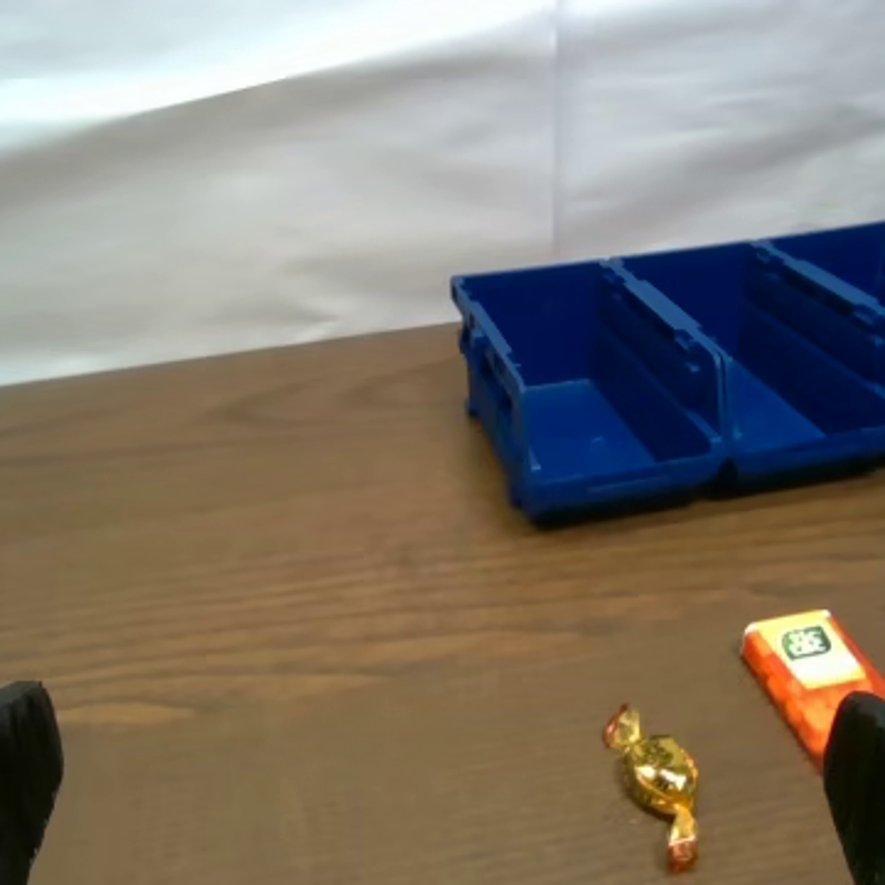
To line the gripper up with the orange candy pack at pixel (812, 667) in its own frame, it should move 5 in right and 5 in down.
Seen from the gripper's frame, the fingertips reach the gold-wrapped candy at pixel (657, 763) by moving 3 in right, 6 in down and 5 in forward.
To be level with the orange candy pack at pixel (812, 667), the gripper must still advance 6 in.
